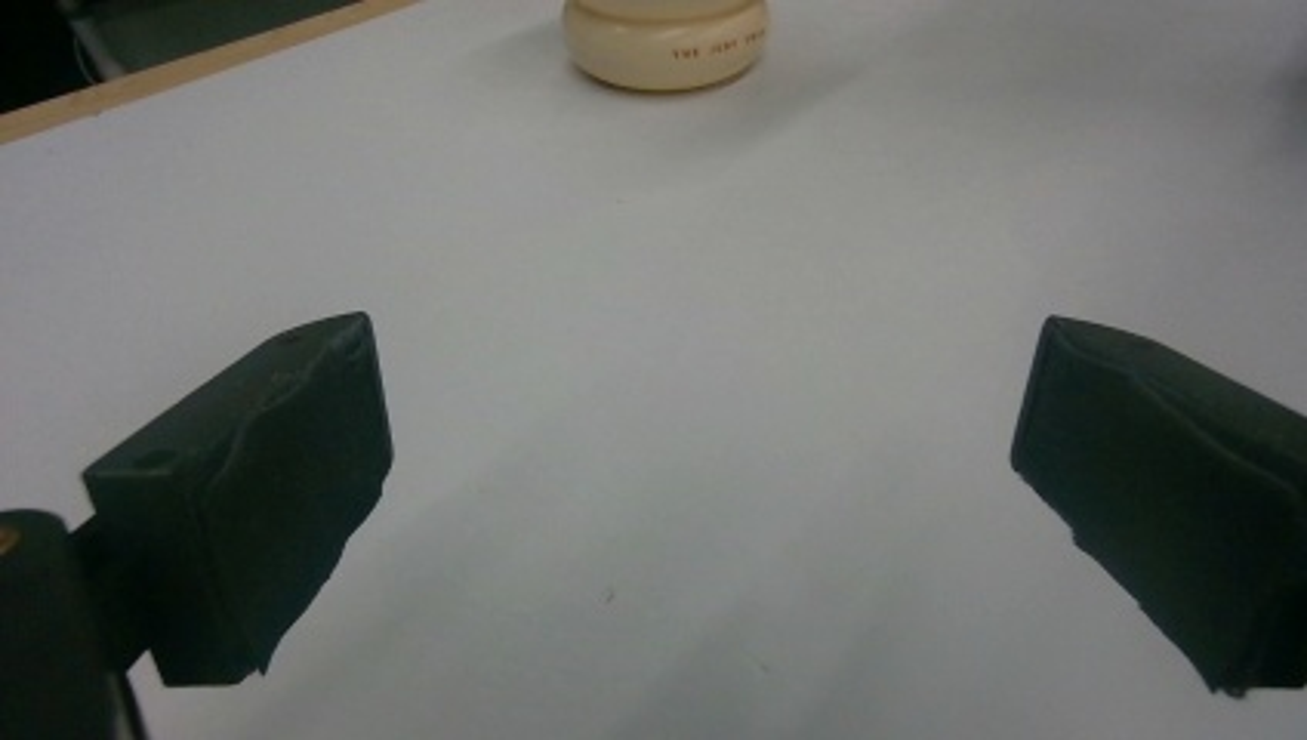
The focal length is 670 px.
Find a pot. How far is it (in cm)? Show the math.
Location: (667, 38)
Edges: (568, 46), (766, 46)
Span in pixels = 766 − 568 = 198 px
Physical span ≈ 9.5 cm
Depth = focal length × physical span ÷ span in pixels = 670 × 9.5 ÷ 198 = 32.1 cm
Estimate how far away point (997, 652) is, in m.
0.14
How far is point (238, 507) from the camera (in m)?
0.06
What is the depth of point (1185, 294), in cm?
21.8
